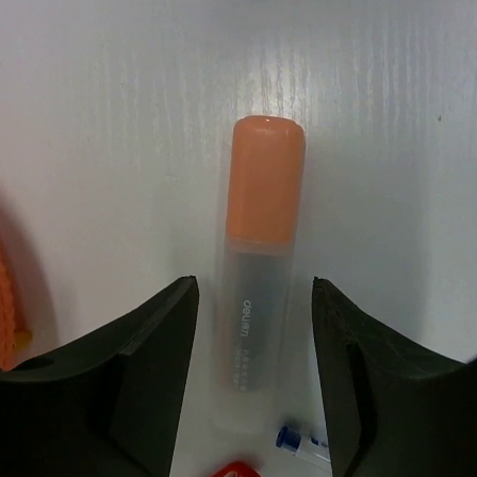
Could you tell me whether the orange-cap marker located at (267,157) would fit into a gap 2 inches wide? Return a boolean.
true
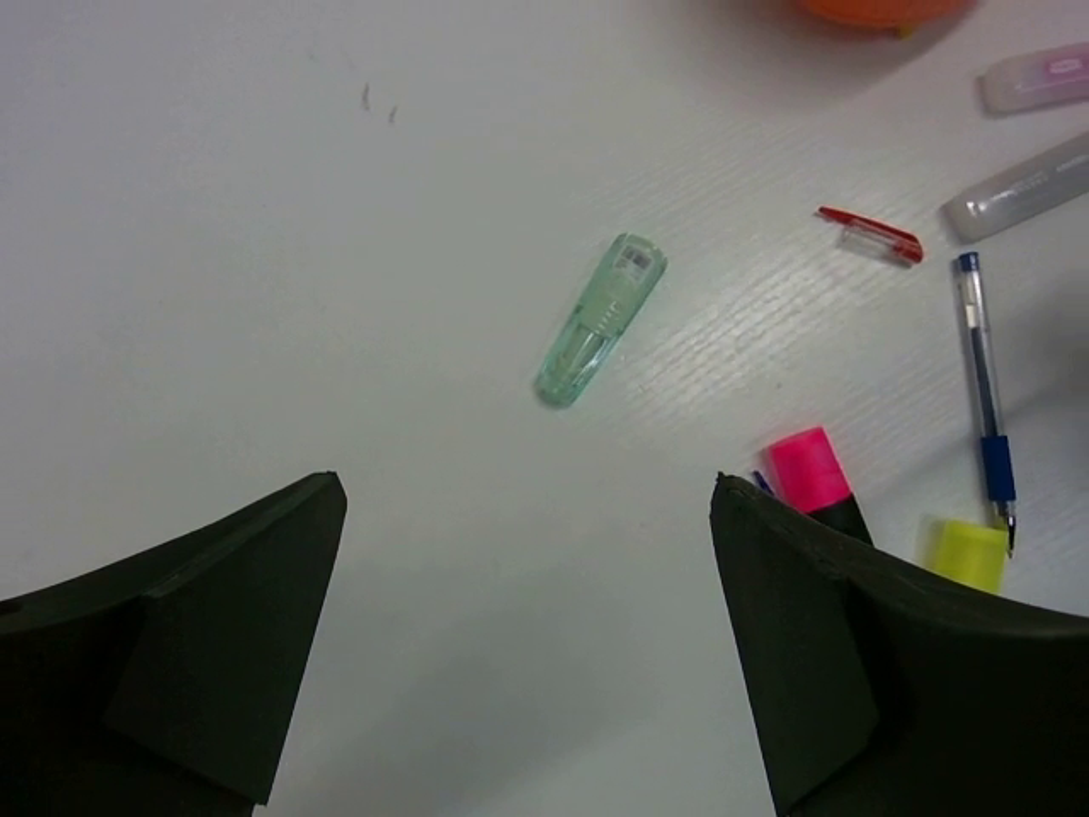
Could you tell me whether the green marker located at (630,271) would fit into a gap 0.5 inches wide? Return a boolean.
false
